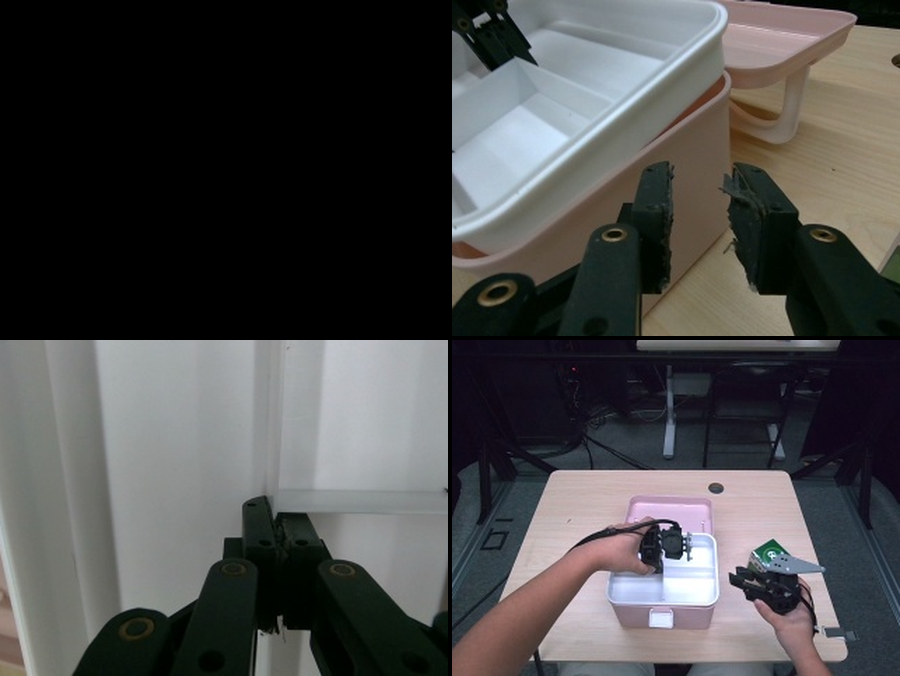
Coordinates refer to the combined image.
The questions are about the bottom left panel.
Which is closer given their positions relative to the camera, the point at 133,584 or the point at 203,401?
the point at 203,401

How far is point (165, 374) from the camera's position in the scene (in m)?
0.15

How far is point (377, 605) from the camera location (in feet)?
0.20

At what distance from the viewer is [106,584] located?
0.19 metres

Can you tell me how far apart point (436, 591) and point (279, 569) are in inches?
4.85

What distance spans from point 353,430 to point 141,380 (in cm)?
10.8

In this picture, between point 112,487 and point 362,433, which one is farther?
point 112,487

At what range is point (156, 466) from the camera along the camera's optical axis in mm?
168

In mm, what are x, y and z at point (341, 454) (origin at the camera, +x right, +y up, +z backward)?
(58, 26, -144)

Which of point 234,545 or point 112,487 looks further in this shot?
point 112,487

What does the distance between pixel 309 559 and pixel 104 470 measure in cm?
13.5

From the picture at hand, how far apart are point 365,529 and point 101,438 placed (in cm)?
14.8

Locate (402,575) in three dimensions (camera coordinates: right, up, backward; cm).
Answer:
(9.5, -3.6, -15.4)

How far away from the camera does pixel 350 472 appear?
145mm

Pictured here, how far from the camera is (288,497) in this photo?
13.1cm

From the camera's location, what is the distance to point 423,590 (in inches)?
6.04

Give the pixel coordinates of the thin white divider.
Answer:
(396,503)

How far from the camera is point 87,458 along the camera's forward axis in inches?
6.78
